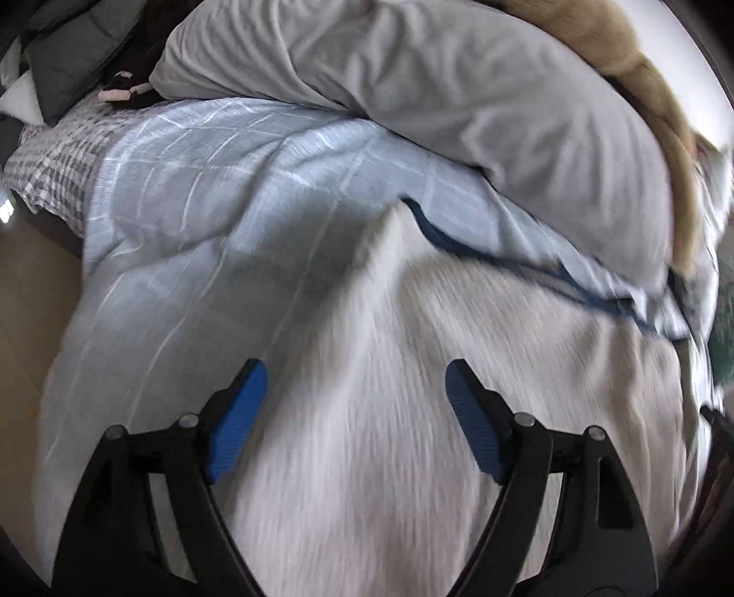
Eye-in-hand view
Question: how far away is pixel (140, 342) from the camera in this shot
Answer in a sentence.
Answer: Its depth is about 6.5 inches.

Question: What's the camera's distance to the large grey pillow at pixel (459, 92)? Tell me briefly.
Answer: Estimated at 9.2 inches.

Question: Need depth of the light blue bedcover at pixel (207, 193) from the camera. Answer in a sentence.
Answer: It's about 9.0 inches away.

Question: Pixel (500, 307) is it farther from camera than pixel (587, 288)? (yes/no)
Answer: No

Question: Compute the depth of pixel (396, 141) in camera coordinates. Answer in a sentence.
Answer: I'd estimate 11.3 inches.

